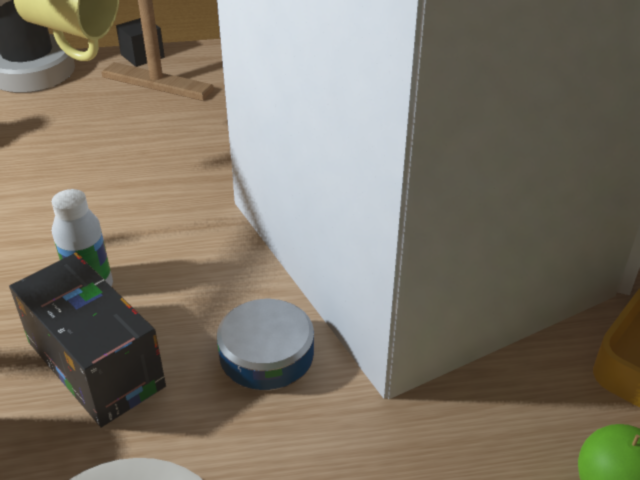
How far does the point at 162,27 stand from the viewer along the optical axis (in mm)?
2824

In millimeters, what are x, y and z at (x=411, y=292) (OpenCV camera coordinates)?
(70, 40, 605)

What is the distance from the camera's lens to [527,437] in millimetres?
650

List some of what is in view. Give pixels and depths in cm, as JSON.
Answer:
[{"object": "can", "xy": [265, 344], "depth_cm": 68.0}, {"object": "box", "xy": [90, 337], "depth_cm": 63.3}]

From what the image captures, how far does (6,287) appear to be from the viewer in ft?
2.571

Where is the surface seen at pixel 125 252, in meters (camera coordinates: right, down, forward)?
(-0.202, 0.013, 0.824)

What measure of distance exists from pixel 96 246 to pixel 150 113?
0.338 metres

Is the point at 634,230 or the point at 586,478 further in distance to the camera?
the point at 634,230

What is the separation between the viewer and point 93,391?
2.057ft

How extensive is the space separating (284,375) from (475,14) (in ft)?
1.127

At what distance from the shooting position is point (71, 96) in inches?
41.96

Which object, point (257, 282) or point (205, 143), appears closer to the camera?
point (257, 282)

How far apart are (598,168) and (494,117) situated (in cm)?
14.5

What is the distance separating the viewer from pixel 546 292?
0.705 metres

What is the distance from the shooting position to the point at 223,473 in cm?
62.4

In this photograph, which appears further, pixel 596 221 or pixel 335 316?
pixel 335 316

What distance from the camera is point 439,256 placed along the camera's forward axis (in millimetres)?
596

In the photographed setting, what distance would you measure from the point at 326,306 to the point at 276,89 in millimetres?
203
